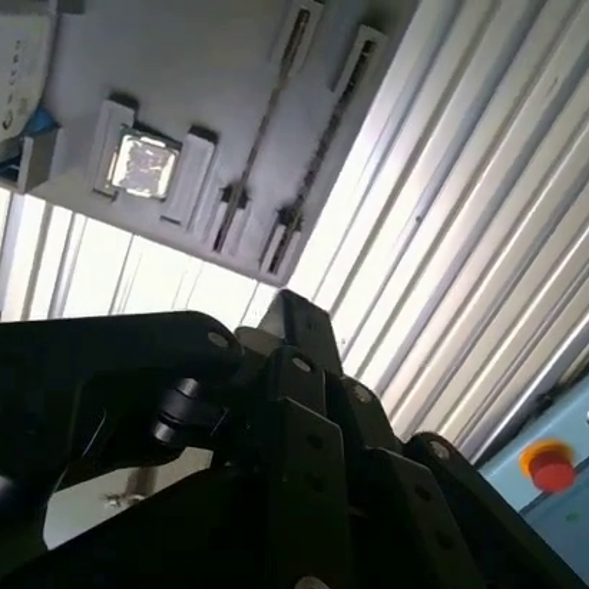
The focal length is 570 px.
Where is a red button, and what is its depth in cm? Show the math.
Position in the image: (549, 467)
Endpoints: (542, 441), (555, 492)
Span in the image = √((555 - 542)² + (492 - 441)²) = 53 px
Real span ≈ 3.6 cm
Depth = focal length × real span / span in the image = 570 × 3.6 / 53 = 38.7 cm
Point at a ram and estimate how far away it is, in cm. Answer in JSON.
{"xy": [255, 151], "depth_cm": 32.8}
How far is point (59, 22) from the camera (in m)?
0.30
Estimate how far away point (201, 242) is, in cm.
35.5
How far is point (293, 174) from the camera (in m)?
0.33
